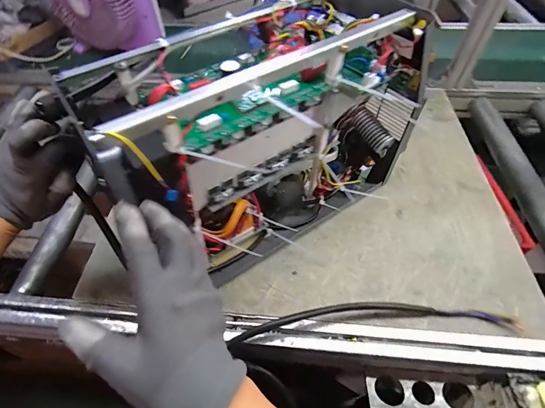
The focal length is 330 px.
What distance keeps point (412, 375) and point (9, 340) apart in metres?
0.884

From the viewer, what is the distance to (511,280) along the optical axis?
1.717 feet

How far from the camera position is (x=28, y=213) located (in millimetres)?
367

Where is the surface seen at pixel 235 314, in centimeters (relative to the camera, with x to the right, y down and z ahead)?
(-5.5, 16.1, 47.6)

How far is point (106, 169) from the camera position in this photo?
254 mm

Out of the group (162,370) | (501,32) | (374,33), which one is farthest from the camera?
(501,32)

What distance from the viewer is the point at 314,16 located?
1.633 ft

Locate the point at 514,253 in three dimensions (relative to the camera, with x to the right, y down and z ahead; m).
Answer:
(0.380, 0.079, 0.559)

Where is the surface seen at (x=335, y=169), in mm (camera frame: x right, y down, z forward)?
(111, -63, 618)

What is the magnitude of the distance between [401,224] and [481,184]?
18.8cm

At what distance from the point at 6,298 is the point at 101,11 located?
727 millimetres

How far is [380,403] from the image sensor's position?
46.0 centimetres

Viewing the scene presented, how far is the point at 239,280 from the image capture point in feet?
1.662

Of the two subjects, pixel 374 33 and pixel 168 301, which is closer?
pixel 168 301

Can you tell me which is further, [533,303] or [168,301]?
[533,303]

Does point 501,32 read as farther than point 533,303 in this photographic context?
Yes

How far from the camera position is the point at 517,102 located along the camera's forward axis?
35.04 inches

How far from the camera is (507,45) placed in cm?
110.5

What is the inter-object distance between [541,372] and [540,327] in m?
0.061

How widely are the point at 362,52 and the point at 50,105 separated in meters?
0.360

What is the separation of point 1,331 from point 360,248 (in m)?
0.574

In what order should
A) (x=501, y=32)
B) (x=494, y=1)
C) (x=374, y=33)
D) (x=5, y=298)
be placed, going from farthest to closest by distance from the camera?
(x=501, y=32) → (x=494, y=1) → (x=5, y=298) → (x=374, y=33)

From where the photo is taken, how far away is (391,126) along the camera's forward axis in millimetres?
601
